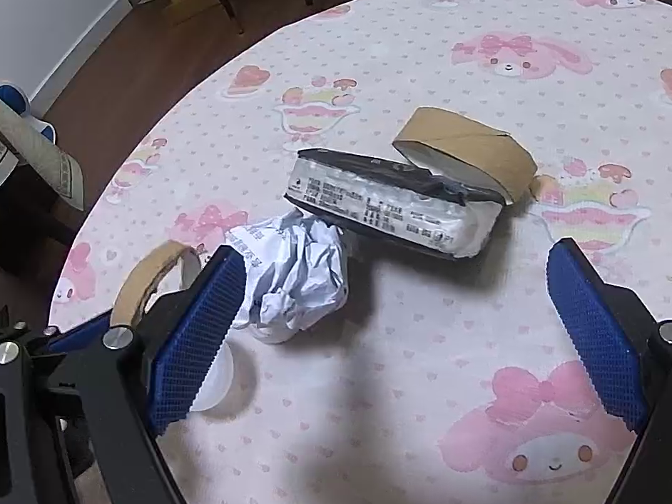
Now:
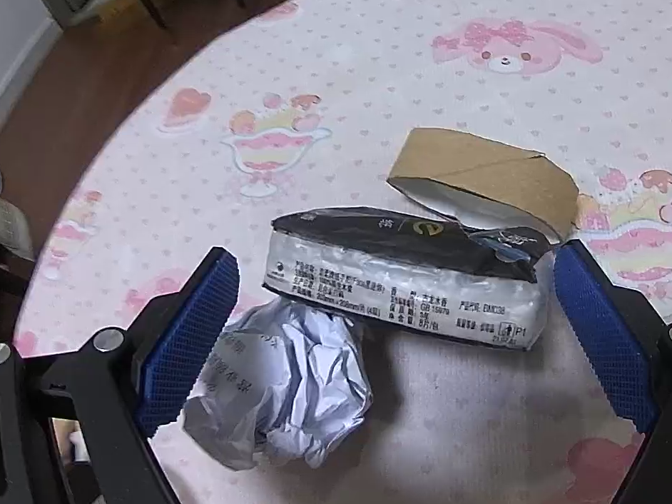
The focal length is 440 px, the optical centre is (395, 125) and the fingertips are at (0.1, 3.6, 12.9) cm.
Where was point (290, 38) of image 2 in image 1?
[340, 34]
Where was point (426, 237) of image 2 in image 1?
[399, 171]
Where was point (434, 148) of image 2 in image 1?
[429, 121]
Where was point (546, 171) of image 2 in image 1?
[508, 146]
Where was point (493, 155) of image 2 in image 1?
[469, 130]
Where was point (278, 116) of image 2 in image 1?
[321, 93]
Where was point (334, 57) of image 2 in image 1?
[373, 52]
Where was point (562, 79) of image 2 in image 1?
[552, 85]
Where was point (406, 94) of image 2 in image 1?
[424, 86]
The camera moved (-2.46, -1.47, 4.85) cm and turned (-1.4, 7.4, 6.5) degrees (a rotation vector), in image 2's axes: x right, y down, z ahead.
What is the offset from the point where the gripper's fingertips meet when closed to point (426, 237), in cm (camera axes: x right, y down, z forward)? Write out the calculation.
Same point in image 1: (399, 171)
Lens distortion: small
Corrected for the turn = (399, 171) rotated by (1.4, -7.4, -6.5) degrees = (347, 163)
Disparity in x = 347 - 426 = -79 px
Pixels from centre = 347 - 395 = -48 px
Depth = (focal length * move right - pixels from centre * move ahead) / disparity = (440 * (-2.46) - (-48) * 4.85) / (-79) = (-1082.4 - (-232.8)) / (-79) = -849.6 / (-79) = 10.8 cm
Right of the camera = (x - centre x) * depth / focal length = (426 - 395) * 10.8 / 440 = 0.8 cm
Down from the camera = (y - centre y) * depth / focal length = (237 - 125) * 10.8 / 440 = 2.7 cm
Offset = (right, down, depth) - fingertips = (0.8, 2.7, 10.8) - (0.1, 3.6, 12.9) = (0.7, -0.9, -2.1) cm
If I closed now, would that point be between the fingertips? maybe
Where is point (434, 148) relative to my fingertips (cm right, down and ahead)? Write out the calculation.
Same point in image 1: (429, 121)
Lens distortion: small
Corrected for the turn = (429, 121) rotated by (1.4, -7.4, -6.5) degrees = (371, 110)
Disparity in x = 371 - 434 = -63 px
Pixels from centre = 371 - 395 = -24 px
Depth = (focal length * move right - pixels from centre * move ahead) / disparity = (440 * (-2.46) - (-24) * 4.85) / (-63) = (-1082.4 - (-116.4)) / (-63) = -966 / (-63) = 15.3 cm
Right of the camera = (x - centre x) * depth / focal length = (434 - 395) * 15.3 / 440 = 1.4 cm
Down from the camera = (y - centre y) * depth / focal length = (148 - 125) * 15.3 / 440 = 0.8 cm
Offset = (right, down, depth) - fingertips = (1.4, 0.8, 15.3) - (0.1, 3.6, 12.9) = (1.3, -2.8, 2.4) cm
If I closed now, would that point be between the fingertips? no
